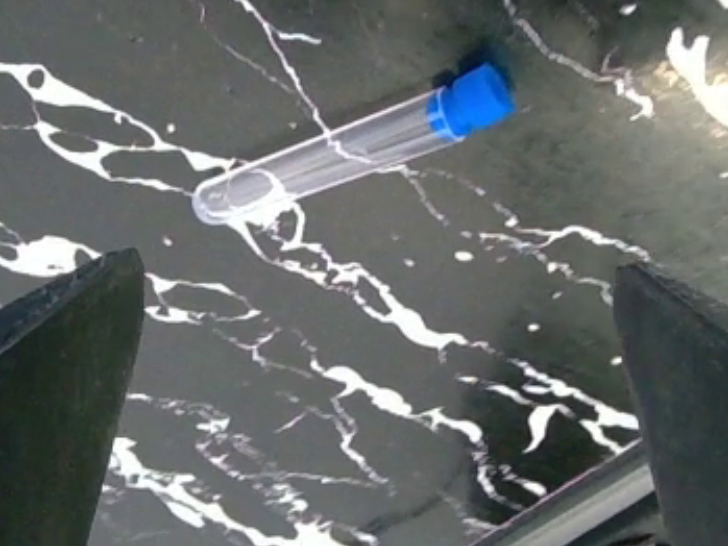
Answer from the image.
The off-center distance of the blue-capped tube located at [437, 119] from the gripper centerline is 12 millimeters to the right.
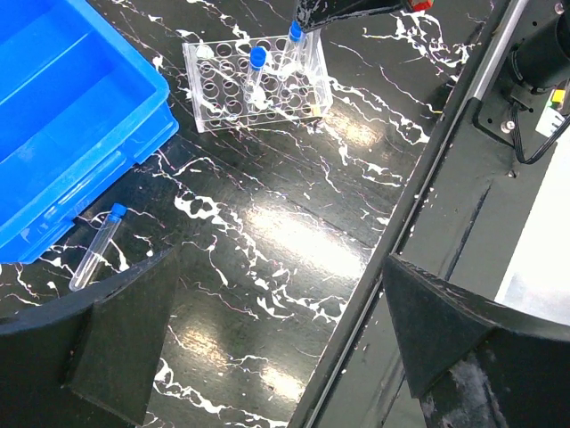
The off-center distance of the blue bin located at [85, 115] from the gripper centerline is 191 millimeters to the left.
